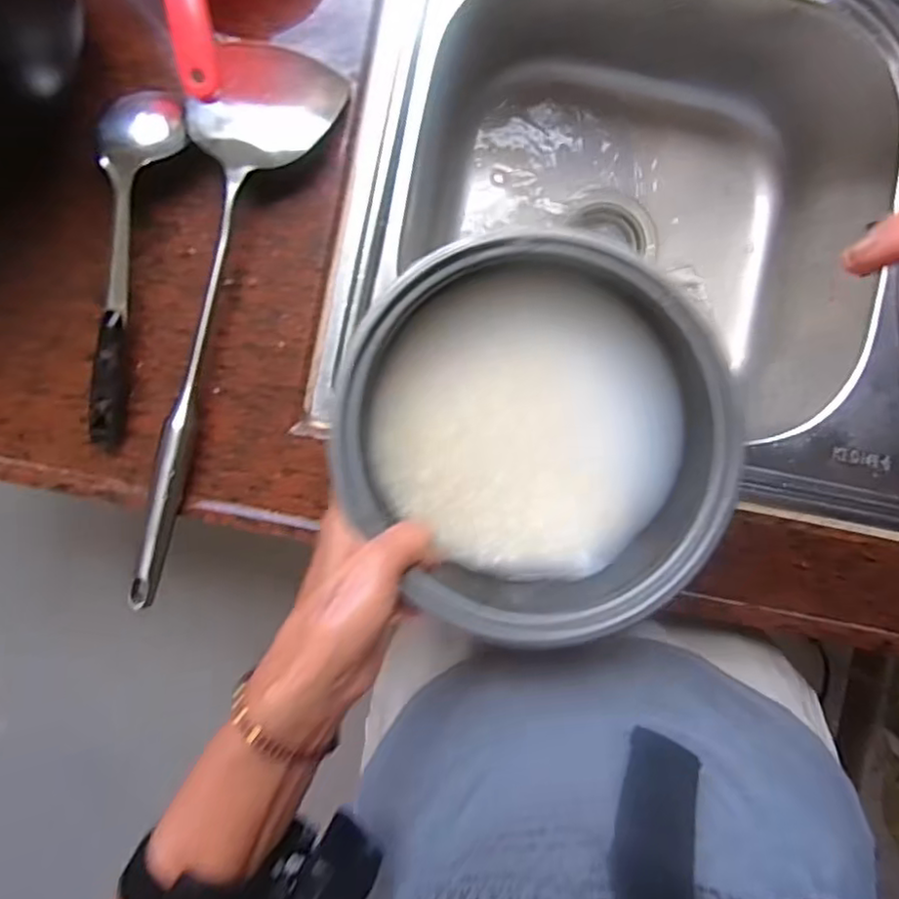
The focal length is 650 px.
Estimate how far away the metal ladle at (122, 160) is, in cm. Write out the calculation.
Endpoints: (127, 96), (116, 449)
True span: about 23.3 cm
Span in pixels = sqrt((127 - 116)^2 + (449 - 96)^2) = 353 px
Distance = focal length * true span / span in pixels = 650 * 23.3 / 353 = 42.9 cm
